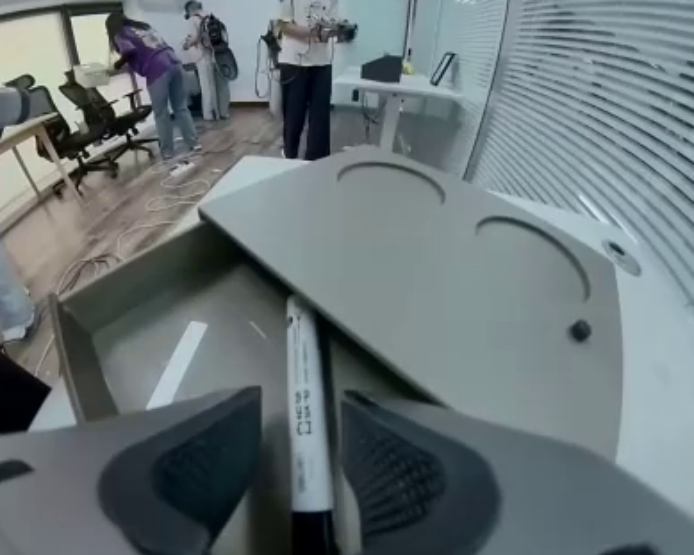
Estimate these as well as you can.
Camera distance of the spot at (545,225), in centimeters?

~18.1 centimeters.

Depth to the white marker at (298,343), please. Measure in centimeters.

~12.3 centimeters.

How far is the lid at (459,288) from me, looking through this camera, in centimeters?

~12.7 centimeters.

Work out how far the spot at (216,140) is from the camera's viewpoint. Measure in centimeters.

~238.5 centimeters.

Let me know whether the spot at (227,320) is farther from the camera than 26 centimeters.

No.

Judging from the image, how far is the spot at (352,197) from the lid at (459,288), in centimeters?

~9.1 centimeters.

